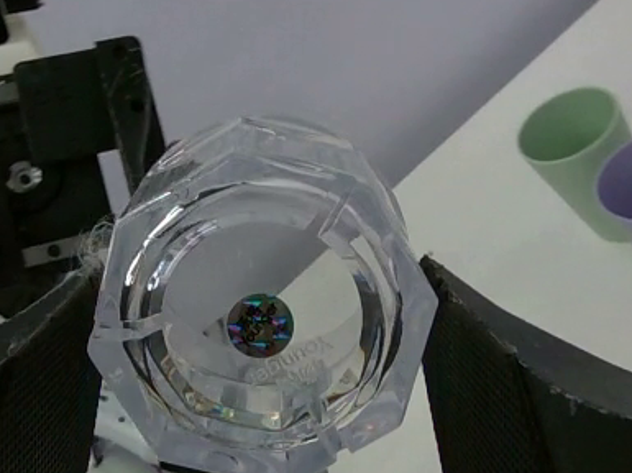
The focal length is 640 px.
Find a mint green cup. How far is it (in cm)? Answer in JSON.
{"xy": [577, 128], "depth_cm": 57.9}
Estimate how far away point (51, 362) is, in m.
0.106
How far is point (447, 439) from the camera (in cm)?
12.4
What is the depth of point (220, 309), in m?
0.120
